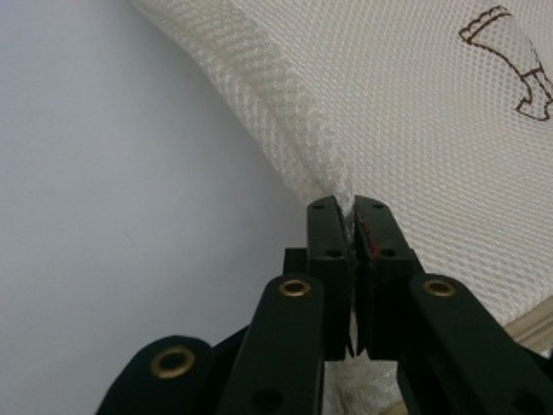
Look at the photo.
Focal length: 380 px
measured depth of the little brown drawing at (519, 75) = 21 cm
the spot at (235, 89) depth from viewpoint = 15 cm
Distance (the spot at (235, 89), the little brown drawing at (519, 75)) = 17 cm
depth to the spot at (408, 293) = 7 cm
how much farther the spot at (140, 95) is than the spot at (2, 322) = 5 cm
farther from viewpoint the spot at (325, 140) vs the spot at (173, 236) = the spot at (173, 236)
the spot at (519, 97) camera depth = 21 cm
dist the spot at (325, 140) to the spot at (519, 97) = 15 cm
